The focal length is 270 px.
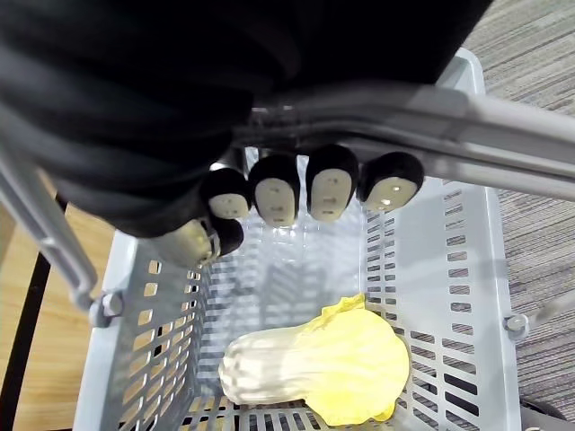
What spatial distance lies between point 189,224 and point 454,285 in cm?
21.7

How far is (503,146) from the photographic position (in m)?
0.079

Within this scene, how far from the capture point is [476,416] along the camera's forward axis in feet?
0.609

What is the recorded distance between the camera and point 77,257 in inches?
3.83

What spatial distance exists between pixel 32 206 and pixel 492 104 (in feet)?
0.426

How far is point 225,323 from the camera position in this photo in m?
0.335

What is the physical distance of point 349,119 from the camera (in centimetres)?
7.4

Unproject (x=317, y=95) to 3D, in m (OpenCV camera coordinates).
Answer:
(0.009, -0.033, 0.069)

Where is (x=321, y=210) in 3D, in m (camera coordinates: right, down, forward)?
(0.015, -0.006, 0.098)

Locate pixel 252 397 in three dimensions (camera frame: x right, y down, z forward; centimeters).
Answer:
(-2.8, 17.0, 26.9)

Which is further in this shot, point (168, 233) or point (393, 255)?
point (393, 255)

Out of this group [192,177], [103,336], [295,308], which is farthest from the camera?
[295,308]

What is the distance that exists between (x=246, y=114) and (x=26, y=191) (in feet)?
0.213

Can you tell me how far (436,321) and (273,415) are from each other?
174 mm

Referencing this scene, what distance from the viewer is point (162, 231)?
8.0 centimetres

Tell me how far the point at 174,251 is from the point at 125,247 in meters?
0.078

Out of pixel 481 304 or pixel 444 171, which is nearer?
pixel 444 171

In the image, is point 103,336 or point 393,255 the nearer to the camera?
point 103,336

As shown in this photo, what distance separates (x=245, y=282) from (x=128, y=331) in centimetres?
20.2

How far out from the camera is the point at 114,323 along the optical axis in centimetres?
14.3

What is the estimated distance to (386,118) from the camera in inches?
2.89

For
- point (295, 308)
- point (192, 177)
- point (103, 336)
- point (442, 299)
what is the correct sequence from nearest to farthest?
point (192, 177), point (103, 336), point (442, 299), point (295, 308)

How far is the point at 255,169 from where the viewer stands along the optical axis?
88 mm
